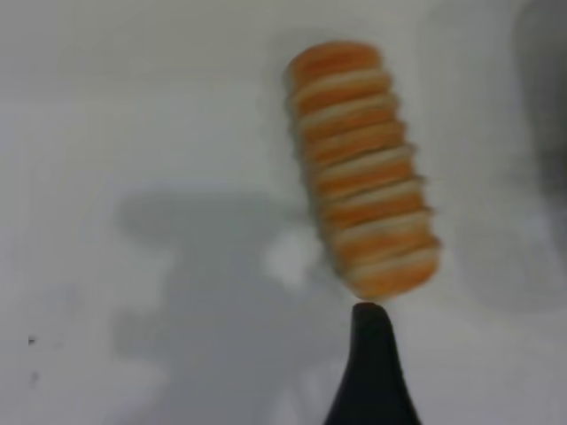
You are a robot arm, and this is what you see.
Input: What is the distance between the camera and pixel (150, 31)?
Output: Somewhere near 33.6 cm.
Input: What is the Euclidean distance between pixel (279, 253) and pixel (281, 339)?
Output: They're about 5.1 cm apart.
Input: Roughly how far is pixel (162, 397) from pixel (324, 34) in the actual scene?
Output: That's roughly 24.4 cm.
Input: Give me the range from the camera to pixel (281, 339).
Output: About 32.5 cm.
